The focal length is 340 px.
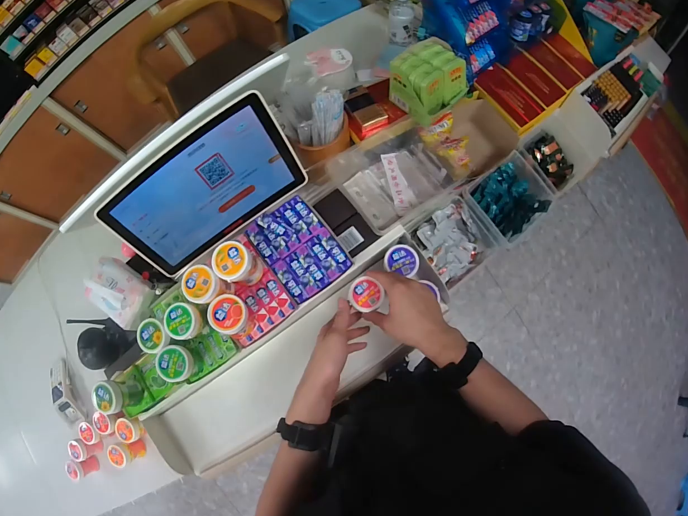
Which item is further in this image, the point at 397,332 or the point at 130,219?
the point at 397,332

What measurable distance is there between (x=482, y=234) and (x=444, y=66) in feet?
1.191

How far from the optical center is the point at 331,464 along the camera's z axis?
15.03 inches

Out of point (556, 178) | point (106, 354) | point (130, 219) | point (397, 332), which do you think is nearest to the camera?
point (130, 219)

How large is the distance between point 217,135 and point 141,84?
1200mm

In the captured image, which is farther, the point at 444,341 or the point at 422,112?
the point at 422,112

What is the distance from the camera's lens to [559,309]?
4.812 ft

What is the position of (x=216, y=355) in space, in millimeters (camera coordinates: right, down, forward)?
(-205, 157, 514)

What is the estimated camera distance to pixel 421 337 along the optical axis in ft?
1.391

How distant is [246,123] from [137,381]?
45.1 centimetres

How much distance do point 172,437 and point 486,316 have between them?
1.343 metres

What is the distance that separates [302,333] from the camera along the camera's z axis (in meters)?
0.576

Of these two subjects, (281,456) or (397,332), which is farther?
(397,332)

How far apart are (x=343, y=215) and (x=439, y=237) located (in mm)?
241

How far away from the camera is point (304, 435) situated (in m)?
0.384

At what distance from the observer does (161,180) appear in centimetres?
36.2

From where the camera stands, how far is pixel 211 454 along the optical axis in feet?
1.760

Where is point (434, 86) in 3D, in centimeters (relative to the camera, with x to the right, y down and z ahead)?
(16.6, -29.6, 52.7)

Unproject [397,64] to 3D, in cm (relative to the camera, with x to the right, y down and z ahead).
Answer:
(10.3, -32.7, 51.2)

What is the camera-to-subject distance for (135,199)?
1.169 ft

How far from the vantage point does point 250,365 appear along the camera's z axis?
22.65 inches

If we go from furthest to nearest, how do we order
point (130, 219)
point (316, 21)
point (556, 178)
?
1. point (316, 21)
2. point (556, 178)
3. point (130, 219)

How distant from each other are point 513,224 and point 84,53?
162.1 centimetres
